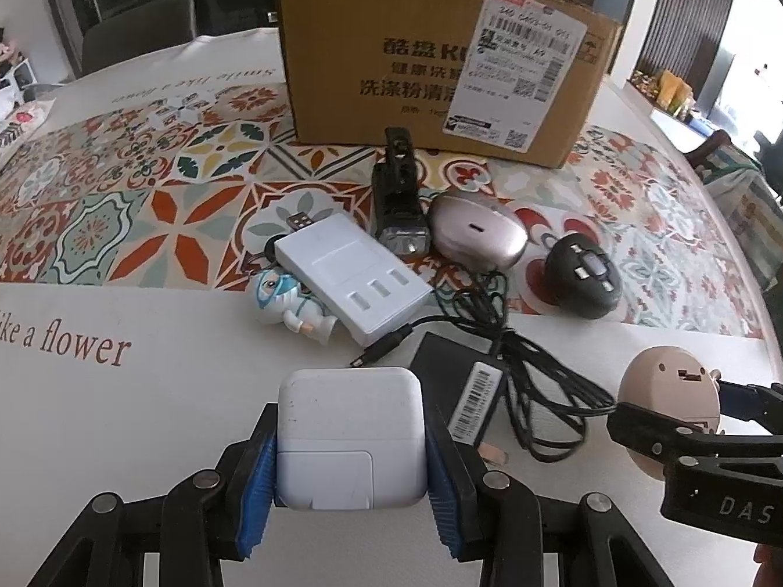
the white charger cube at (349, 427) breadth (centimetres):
4.1
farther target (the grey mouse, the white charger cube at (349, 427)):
grey mouse
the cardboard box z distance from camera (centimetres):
16.9
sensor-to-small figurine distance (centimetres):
16.8
